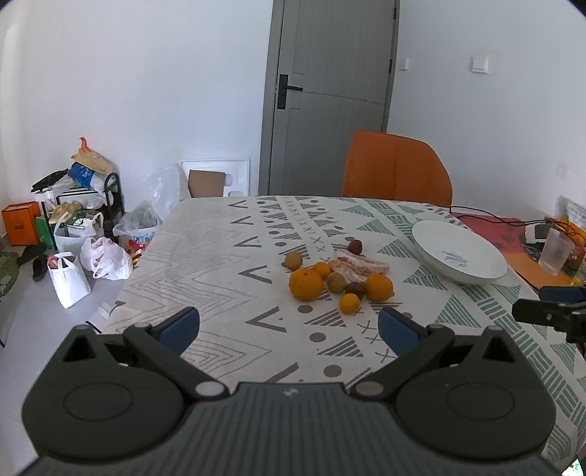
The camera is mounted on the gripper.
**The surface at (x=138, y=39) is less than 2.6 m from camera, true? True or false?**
True.

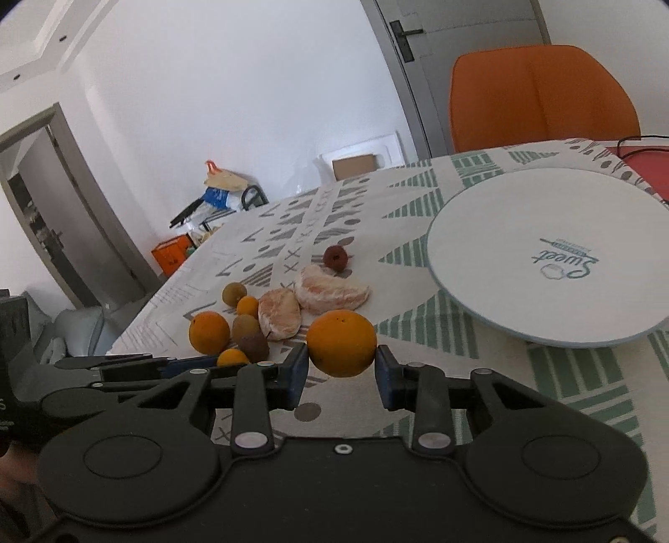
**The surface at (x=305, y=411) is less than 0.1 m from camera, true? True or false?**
False.

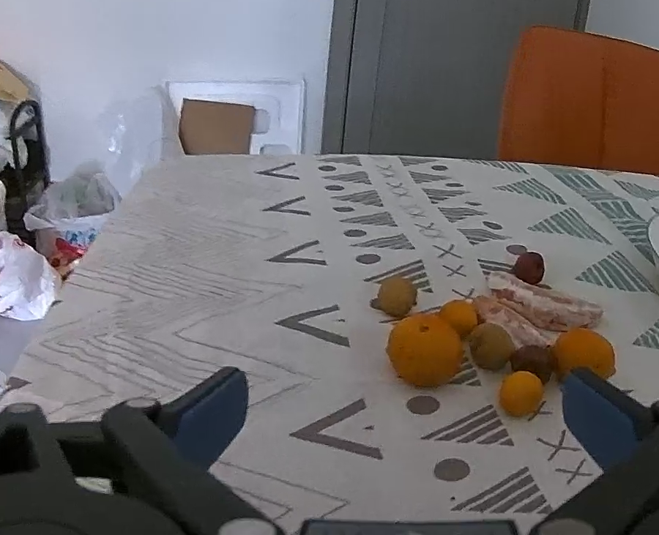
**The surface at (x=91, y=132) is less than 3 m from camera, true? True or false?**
True.

